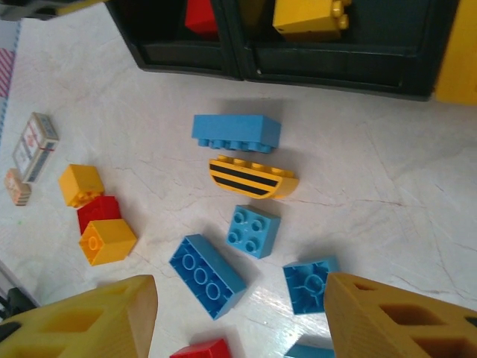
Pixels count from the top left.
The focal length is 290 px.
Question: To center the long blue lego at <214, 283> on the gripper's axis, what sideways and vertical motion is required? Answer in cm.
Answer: left: 1.8 cm / down: 10.1 cm

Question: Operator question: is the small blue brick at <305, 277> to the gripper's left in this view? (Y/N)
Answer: N

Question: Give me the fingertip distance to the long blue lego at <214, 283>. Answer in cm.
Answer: 14.5 cm

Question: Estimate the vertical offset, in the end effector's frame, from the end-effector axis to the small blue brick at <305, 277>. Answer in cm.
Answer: down: 7.7 cm

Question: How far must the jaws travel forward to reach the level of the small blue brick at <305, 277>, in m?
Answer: 0.083 m

